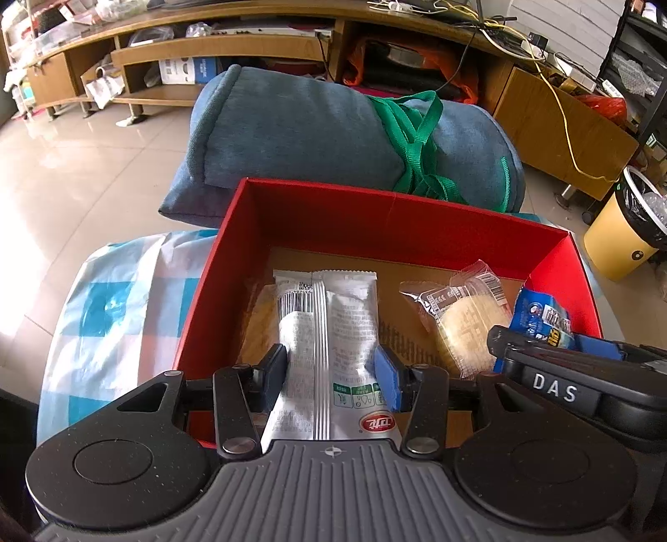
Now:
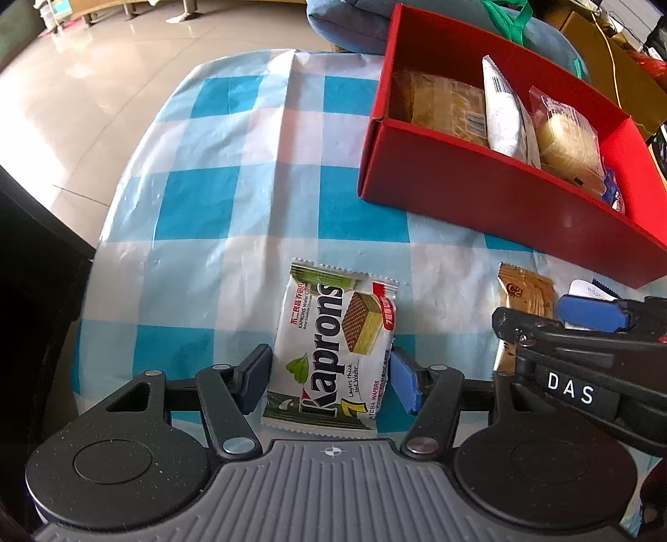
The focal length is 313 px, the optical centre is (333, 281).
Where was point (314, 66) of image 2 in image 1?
[176, 265]
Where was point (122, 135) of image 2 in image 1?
[71, 265]
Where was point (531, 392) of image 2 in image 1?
on the gripper
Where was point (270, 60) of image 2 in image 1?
[141, 256]
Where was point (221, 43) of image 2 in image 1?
[161, 155]
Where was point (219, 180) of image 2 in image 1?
hidden
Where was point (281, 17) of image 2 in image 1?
hidden
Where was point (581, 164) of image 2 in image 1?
[478, 357]
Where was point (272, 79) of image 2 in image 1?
[138, 290]
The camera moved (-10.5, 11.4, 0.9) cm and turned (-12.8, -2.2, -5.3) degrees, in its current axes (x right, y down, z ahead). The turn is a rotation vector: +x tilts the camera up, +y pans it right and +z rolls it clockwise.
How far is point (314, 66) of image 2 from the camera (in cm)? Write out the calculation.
Match in image 1: (176, 265)
Lens distortion: too large to triangulate
Depth by eye: about 23.5 cm
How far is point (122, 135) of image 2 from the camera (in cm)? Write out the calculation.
Match in image 1: (71, 265)
Lens distortion: too large to triangulate
Depth by eye: about 52.4 cm
